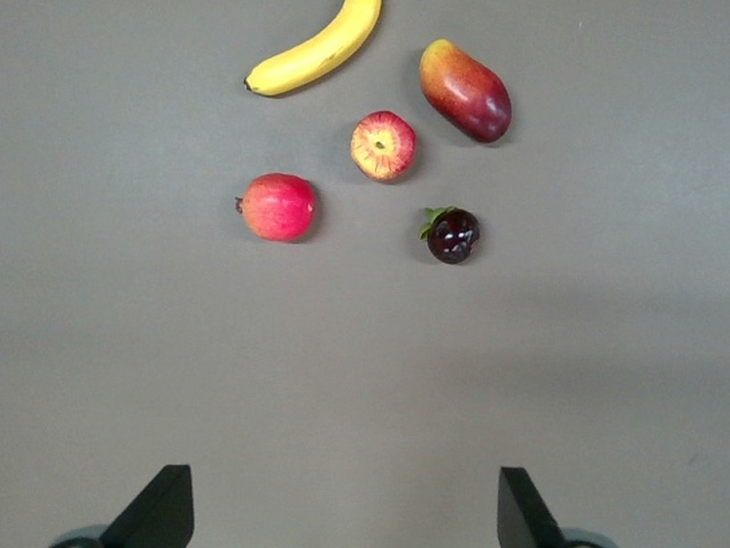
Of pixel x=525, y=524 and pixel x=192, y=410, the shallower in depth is pixel x=525, y=524.
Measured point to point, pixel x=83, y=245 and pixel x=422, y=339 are 43.8 cm apart.
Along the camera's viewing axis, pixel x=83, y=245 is 65.7 cm out.
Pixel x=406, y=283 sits 62.2 cm from the camera.
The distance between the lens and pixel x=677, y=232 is 58.4 cm.
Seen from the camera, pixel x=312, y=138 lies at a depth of 61.5 cm.
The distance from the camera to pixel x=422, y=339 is 62.8 cm.
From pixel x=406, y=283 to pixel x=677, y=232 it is 31.5 cm.
